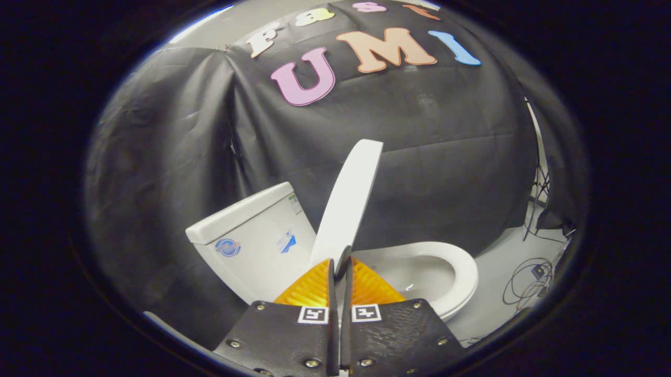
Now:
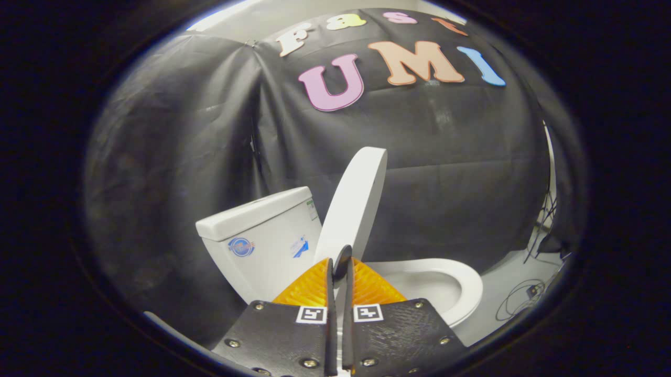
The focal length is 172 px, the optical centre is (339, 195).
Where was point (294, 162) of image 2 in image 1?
[275, 159]
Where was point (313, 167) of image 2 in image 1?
[294, 162]
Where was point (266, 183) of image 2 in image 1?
[250, 183]
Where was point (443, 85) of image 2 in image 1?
[415, 68]
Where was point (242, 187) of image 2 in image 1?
[227, 191]
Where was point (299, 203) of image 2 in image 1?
[280, 199]
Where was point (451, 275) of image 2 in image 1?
[444, 259]
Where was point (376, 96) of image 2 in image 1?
[348, 86]
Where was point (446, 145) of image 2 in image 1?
[424, 127]
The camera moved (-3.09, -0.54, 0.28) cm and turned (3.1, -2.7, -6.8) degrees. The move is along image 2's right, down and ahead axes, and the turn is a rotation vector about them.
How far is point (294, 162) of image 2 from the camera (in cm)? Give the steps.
Same point in image 1: (275, 159)
Lens distortion: too large to triangulate
Estimated depth ≈ 76.9 cm
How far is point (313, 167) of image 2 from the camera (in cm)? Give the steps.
Same point in image 1: (294, 162)
Lens distortion: small
Corrected for the turn = (294, 162) rotated by (-3.1, 2.7, 6.8) degrees = (307, 167)
Shift in x = 307 - 313 = -6 px, too small to triangulate
Estimated depth ≈ 76.0 cm
